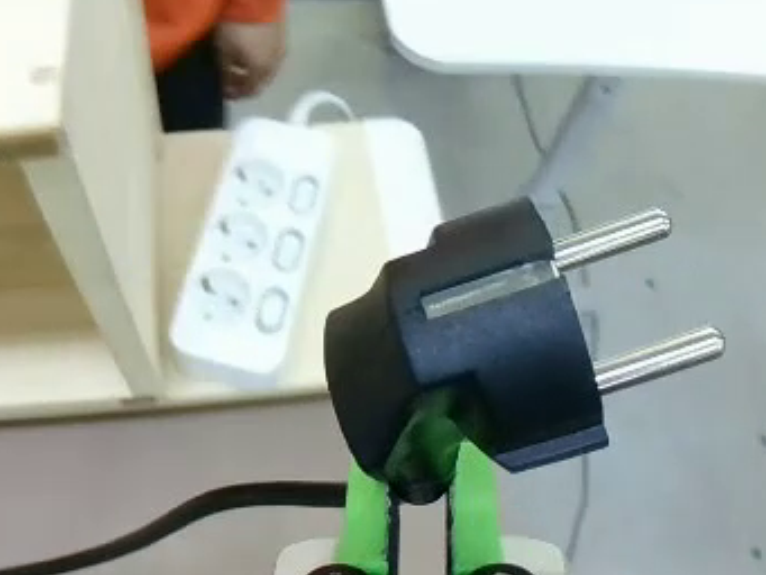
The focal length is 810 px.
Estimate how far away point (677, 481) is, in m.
1.503
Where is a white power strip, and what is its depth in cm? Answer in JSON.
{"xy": [245, 284], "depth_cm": 48.5}
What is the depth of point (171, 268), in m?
0.524
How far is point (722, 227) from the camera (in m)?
1.790
